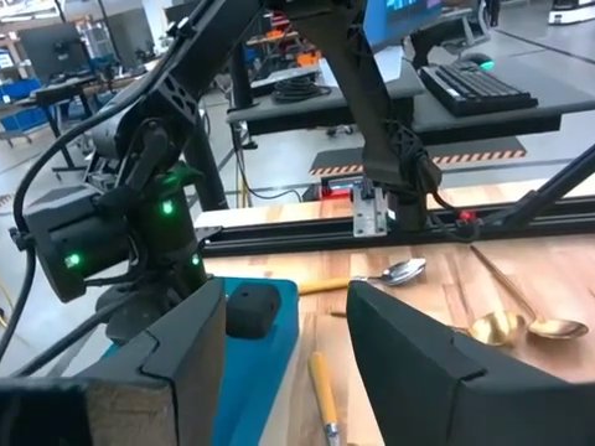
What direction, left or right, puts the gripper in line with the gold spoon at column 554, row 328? right
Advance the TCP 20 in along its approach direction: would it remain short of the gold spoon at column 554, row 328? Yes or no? no
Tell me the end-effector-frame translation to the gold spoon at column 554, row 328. 11.6 in to the right, 7.0 in down and 9.7 in forward
